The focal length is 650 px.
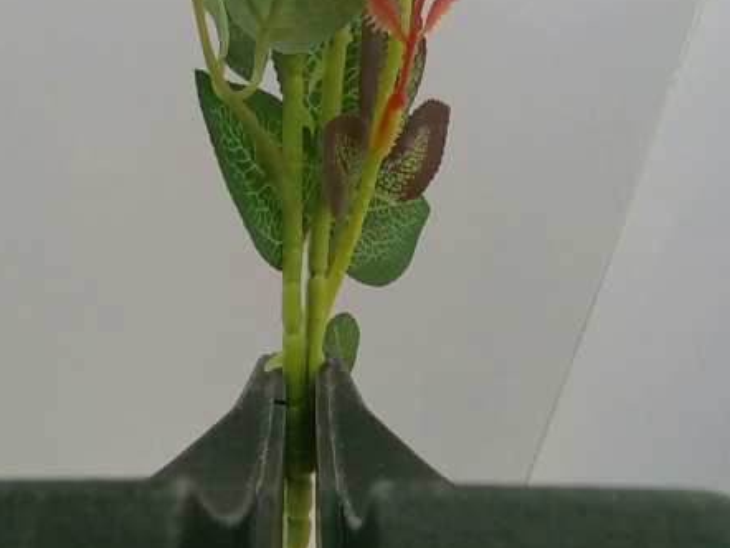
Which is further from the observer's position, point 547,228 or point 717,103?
point 547,228

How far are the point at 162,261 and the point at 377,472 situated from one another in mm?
494

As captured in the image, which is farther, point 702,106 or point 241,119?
point 702,106

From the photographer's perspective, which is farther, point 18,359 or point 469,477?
point 469,477

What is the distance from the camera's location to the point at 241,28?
4.33 inches

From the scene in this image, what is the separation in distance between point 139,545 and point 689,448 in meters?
0.536

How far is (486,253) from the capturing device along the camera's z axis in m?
0.591

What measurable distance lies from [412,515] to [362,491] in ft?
0.140

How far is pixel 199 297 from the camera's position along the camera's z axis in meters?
0.557

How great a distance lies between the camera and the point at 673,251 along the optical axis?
0.541 metres

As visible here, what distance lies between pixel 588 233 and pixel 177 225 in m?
0.364

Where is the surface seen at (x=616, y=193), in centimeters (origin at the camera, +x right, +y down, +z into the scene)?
(22.2, -7.1, 59.4)

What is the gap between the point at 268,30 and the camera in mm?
105

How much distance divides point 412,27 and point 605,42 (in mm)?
492

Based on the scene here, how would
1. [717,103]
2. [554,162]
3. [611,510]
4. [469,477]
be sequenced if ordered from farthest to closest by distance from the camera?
[469,477] > [554,162] > [717,103] > [611,510]

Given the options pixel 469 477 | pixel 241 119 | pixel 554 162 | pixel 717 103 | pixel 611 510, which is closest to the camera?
pixel 611 510

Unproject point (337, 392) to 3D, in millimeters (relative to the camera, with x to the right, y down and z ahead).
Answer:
(-5, 21, 115)

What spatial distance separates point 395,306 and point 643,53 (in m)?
0.293

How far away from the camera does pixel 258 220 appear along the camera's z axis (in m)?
0.125

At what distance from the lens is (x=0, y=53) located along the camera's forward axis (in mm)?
472

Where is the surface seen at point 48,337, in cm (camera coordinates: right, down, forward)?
(-27.4, 5.5, 53.9)

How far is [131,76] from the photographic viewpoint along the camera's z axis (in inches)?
19.50

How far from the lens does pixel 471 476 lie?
26.20 inches
